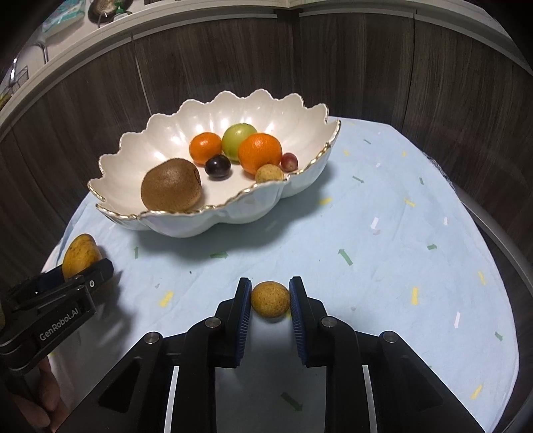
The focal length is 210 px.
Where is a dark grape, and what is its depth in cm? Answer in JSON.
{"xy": [217, 167], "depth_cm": 20.9}
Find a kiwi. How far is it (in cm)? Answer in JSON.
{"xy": [172, 190], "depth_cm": 16.0}
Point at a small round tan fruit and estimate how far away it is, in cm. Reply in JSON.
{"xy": [270, 299], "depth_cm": 10.5}
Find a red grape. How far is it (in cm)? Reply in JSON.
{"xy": [289, 161], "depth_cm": 20.3}
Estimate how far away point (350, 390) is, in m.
0.041
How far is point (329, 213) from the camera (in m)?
0.186
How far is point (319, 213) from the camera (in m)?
0.187
